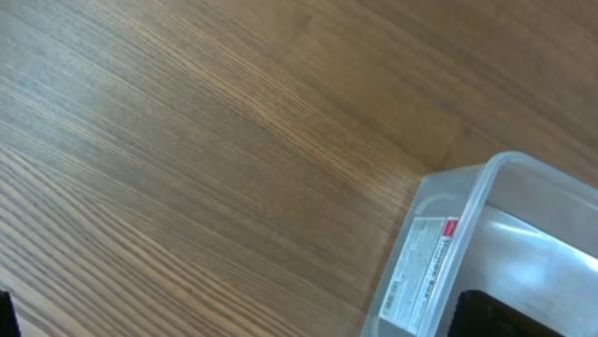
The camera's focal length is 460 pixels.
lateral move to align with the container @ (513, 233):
right 24cm
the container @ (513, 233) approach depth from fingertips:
25cm
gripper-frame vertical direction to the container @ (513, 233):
down
